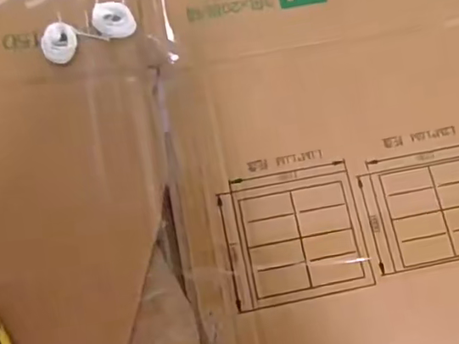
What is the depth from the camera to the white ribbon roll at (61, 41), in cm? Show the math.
Edge pixels: (59, 21), (59, 66)
Actual size across the line of sight ≈ 2.9 cm
Size in pixels = 66 - 21 = 45 px
Focal length ≈ 540 px
Distance from the camera = focal length * actual size / size in pixels = 540 * 2.9 / 45 = 34.8 cm
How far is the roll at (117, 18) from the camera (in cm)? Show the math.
Edge pixels: (91, 20), (136, 20)
Actual size across the line of sight ≈ 3.0 cm
Size in pixels = 136 - 91 = 45 px
Distance from the camera = focal length * actual size / size in pixels = 540 * 3.0 / 45 = 36.0 cm
